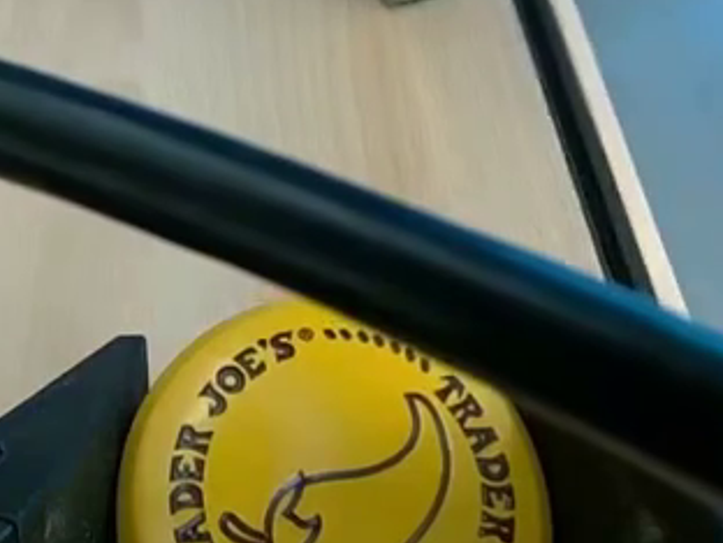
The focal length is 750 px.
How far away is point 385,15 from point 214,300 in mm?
106

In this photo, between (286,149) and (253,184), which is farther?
(286,149)

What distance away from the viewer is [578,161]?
241mm

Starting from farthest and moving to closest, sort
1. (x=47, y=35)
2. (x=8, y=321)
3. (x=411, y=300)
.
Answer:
(x=47, y=35) > (x=8, y=321) > (x=411, y=300)

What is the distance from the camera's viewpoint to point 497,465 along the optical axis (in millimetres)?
83

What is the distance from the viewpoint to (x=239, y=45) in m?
0.221

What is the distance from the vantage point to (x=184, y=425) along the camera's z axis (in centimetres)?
7.9

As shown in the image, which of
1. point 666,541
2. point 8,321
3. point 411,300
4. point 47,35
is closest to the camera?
point 411,300

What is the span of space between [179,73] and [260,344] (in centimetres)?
15.2

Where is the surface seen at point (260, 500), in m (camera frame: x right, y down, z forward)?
(-0.011, 0.024, 0.078)

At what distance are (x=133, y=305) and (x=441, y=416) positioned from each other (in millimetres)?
125

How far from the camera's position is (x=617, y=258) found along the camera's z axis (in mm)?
233

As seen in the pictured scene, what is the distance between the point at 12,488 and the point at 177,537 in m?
0.020

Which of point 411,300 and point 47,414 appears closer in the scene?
point 411,300

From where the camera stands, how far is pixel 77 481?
70 mm

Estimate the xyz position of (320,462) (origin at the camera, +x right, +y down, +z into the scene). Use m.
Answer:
(-0.005, 0.020, 0.080)

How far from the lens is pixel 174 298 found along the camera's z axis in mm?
192

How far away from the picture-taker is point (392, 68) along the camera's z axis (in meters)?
0.227

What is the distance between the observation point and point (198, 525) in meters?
0.076

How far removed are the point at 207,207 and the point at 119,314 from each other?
15.5 cm

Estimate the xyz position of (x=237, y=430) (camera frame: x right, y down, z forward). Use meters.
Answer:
(-0.013, 0.017, 0.080)

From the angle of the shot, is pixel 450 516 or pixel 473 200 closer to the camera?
pixel 450 516
